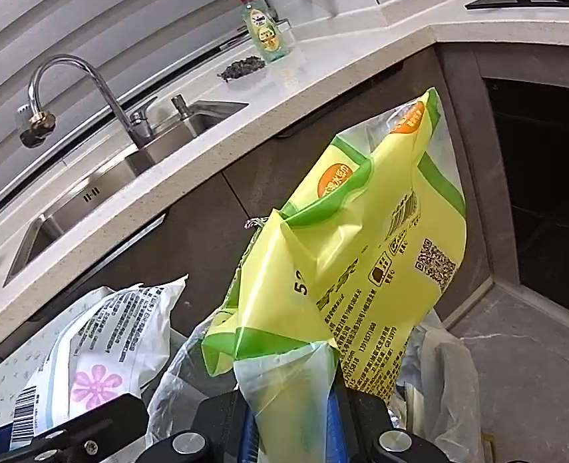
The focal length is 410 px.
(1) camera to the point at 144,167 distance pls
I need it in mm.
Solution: 1029 millimetres
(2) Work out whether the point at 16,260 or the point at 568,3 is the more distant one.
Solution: The point at 16,260
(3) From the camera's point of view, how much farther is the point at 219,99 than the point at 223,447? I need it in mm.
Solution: 851 millimetres
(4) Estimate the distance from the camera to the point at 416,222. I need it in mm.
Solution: 138 millimetres
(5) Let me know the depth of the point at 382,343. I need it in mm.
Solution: 128 millimetres
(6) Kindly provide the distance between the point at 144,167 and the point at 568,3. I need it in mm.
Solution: 1023 millimetres
